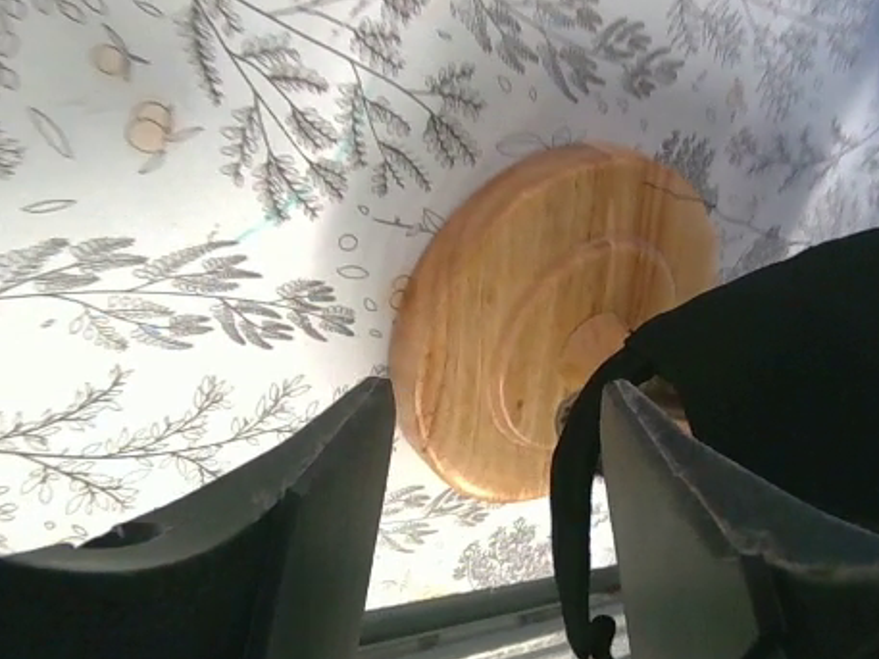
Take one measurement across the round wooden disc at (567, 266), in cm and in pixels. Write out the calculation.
Actual size ≈ 14.1 cm
Edges: (419, 455), (653, 159)
Apparent size = √((653 − 419)² + (455 − 159)²) = 377 px
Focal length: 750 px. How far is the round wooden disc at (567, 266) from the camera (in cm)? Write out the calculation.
Distance from the camera = focal length × actual size / apparent size = 750 × 14.1 / 377 = 28.1 cm
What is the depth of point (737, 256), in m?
0.379
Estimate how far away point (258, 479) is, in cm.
9.4
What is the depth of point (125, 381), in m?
0.219
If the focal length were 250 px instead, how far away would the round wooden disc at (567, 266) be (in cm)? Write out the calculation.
Distance from the camera = focal length × actual size / apparent size = 250 × 14.1 / 377 = 9.4 cm
